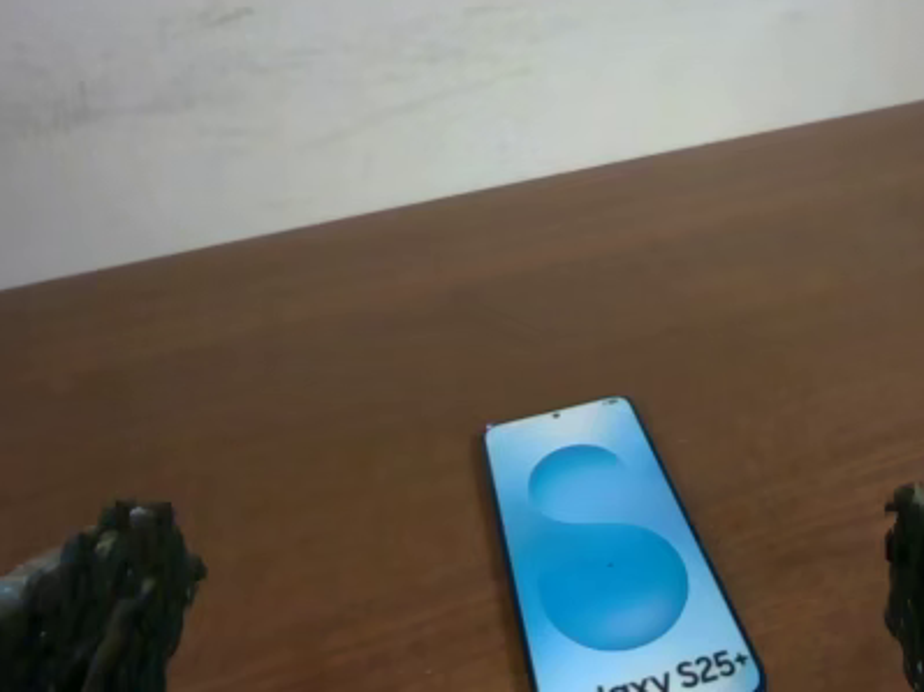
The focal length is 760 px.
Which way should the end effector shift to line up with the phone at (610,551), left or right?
That's right.

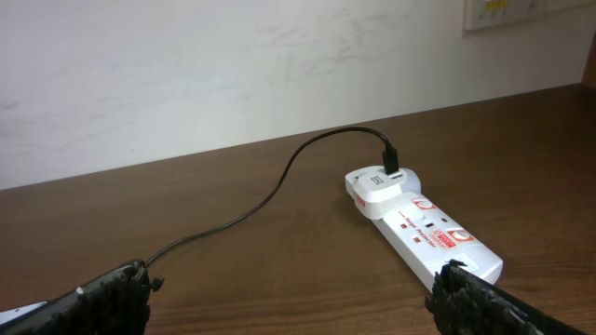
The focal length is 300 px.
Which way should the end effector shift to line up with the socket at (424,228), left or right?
That's right.

